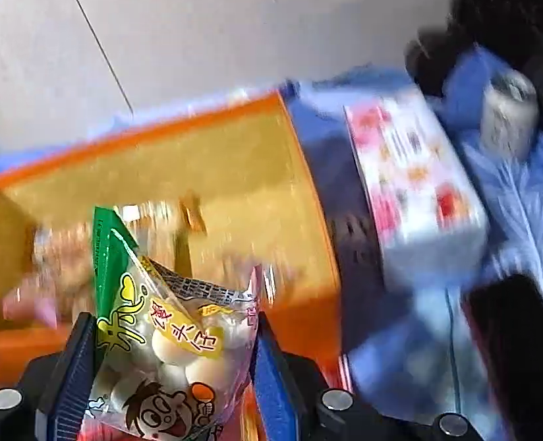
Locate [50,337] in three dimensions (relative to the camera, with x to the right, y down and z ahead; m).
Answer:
(-0.142, 0.079, 0.230)

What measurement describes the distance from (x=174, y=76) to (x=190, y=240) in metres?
0.24

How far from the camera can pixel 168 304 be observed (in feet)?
0.35

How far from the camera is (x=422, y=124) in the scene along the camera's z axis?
1.134ft

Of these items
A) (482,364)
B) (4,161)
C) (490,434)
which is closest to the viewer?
(490,434)

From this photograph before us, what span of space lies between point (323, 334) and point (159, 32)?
41.4 centimetres

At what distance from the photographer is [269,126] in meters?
0.39

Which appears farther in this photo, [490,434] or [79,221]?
[79,221]

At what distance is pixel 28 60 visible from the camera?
18.57 inches

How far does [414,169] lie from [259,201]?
0.18 metres

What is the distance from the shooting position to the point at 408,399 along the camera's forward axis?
0.28 meters

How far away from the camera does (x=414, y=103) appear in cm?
37.0

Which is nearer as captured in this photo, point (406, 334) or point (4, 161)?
point (406, 334)

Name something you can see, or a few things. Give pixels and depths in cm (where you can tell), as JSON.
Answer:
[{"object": "can", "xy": [508, 114], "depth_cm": 36.1}, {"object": "dark phone", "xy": [528, 364]}, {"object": "orange box", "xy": [304, 182]}]

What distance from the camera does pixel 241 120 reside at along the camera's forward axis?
1.259 feet

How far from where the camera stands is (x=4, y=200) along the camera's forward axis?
39.4cm

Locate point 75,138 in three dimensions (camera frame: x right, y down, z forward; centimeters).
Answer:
(-30.6, -13.2, 58.1)

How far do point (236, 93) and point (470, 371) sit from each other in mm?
434
